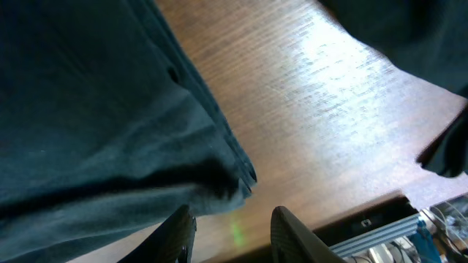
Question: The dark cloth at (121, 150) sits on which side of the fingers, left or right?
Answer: left

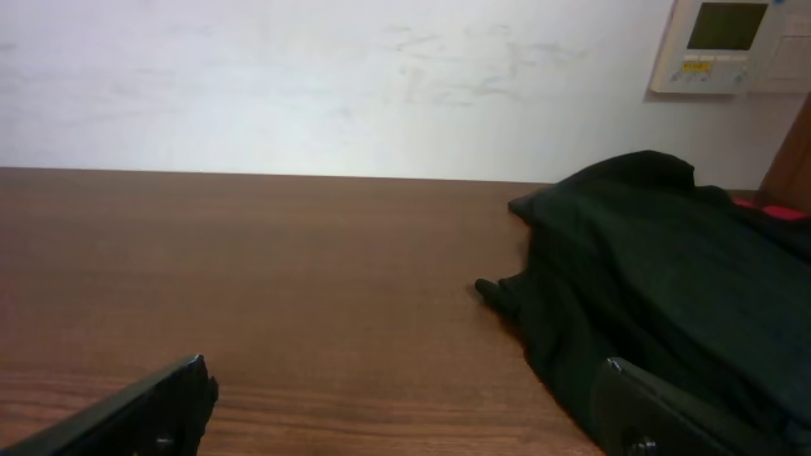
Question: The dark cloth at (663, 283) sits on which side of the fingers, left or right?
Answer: right

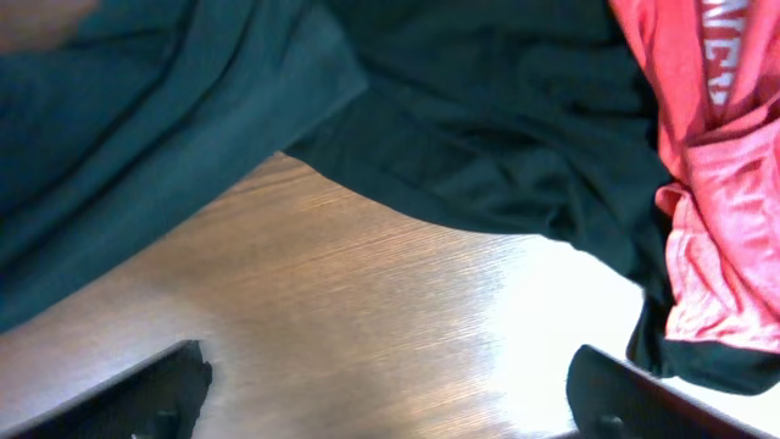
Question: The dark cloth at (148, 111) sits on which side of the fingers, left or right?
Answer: left

